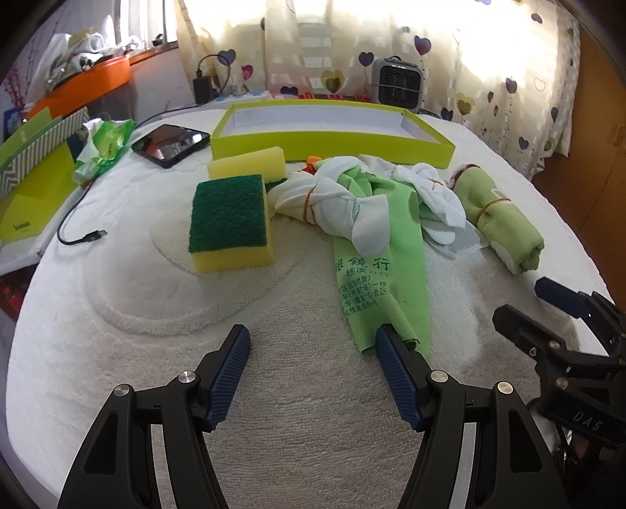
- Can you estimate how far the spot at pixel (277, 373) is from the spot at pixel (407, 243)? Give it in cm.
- Straight line: 11.4 cm.
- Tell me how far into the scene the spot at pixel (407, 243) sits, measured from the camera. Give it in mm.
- About 153 mm.
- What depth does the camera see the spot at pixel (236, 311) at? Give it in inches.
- Looks like 5.1 in.
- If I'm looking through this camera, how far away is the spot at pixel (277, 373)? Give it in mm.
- 108 mm or so.
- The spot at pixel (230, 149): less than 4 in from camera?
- nope
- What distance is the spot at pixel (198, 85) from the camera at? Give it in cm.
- About 37.6 cm from the camera.
